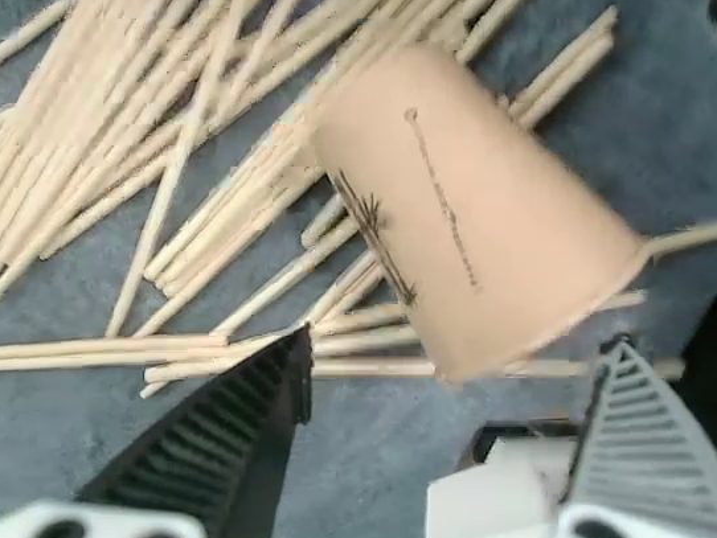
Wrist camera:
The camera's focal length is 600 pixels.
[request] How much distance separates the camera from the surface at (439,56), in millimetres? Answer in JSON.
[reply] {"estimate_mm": 178}
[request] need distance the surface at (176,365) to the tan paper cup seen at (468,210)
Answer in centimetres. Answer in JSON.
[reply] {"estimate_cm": 15.6}
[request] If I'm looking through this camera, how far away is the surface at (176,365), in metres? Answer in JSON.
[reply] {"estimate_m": 0.259}
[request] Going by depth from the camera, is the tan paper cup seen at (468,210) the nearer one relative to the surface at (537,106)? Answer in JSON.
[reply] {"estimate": true}
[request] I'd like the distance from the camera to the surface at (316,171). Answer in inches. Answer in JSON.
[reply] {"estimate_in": 9.1}
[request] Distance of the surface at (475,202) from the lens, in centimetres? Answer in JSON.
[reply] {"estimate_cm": 16.3}
